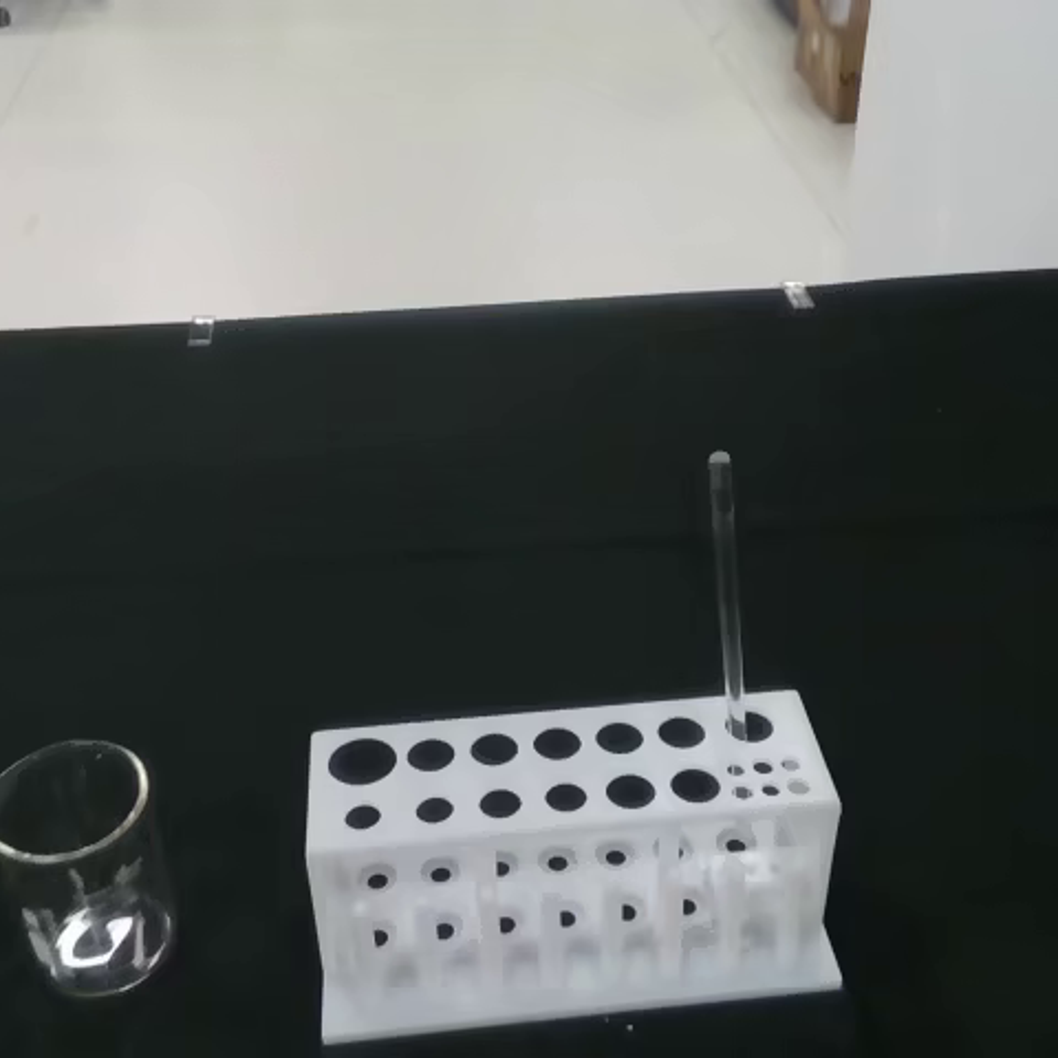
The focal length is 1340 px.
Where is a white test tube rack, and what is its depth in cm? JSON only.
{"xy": [574, 869], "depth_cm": 59.2}
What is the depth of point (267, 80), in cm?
377.0
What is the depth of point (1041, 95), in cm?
141.6
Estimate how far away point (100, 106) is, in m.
3.615
